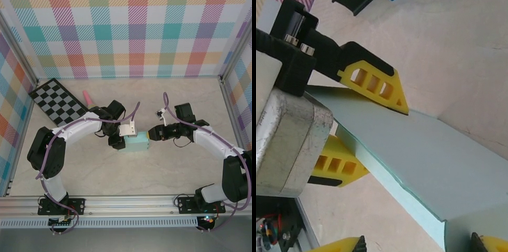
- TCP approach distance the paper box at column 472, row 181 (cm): 4.2
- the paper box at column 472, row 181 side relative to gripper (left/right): right
